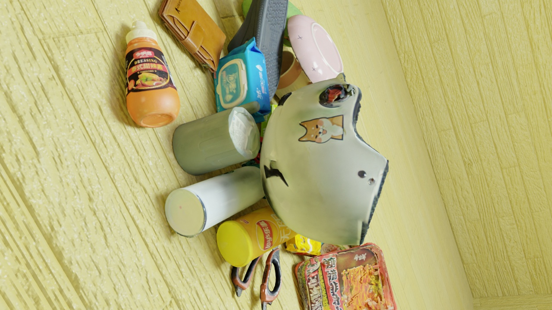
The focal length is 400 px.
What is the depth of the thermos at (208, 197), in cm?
61.5
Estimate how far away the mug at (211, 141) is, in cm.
59.9
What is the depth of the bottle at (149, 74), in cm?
52.7
